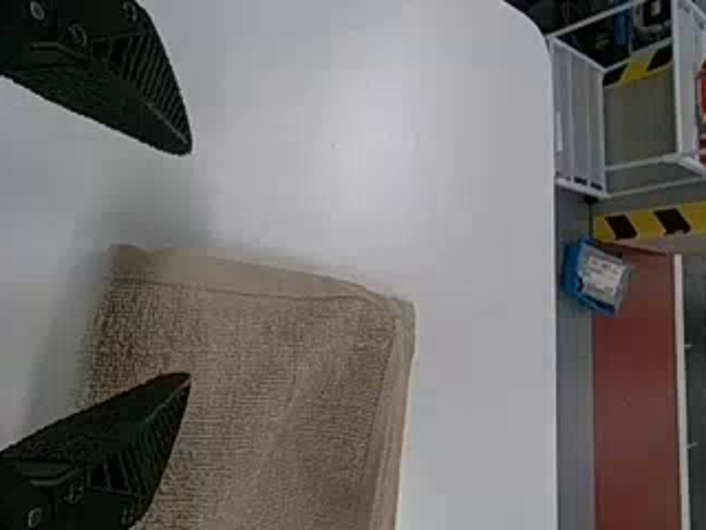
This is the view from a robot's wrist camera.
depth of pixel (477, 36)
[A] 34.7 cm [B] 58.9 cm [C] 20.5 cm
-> A
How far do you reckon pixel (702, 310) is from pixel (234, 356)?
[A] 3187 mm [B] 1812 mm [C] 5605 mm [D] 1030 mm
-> A
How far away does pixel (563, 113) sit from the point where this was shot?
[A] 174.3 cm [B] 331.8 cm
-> A
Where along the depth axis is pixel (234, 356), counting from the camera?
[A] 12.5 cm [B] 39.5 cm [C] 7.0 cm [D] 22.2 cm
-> D
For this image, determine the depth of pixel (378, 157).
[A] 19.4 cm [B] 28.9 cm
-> B
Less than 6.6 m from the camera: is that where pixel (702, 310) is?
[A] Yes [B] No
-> A
